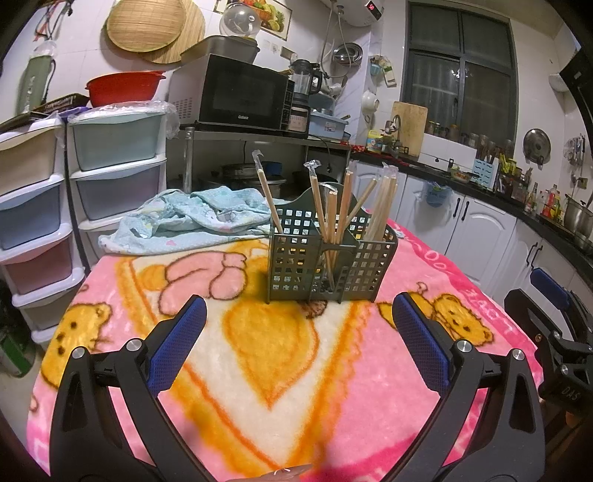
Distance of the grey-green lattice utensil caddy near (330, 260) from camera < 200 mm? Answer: no
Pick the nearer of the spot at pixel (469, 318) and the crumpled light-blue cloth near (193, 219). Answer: the spot at pixel (469, 318)
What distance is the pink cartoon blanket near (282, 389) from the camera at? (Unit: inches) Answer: approx. 7.6 in
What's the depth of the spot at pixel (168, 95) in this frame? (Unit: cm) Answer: approx. 76.5 cm
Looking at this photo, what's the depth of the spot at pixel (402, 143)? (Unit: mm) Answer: approx. 1694 mm
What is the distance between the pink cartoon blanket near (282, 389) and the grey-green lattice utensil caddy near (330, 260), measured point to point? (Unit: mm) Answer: approx. 178 mm
